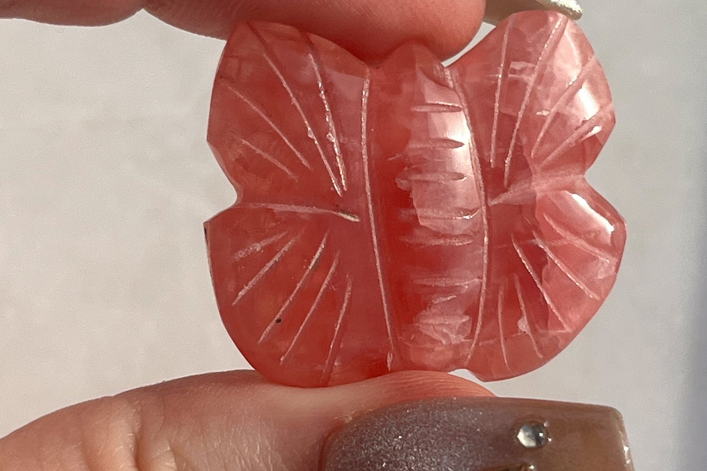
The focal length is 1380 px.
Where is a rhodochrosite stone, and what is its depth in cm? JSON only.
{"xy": [412, 201], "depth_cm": 10.5}
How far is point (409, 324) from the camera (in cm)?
10.8
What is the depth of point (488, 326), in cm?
11.0
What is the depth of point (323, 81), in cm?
10.8
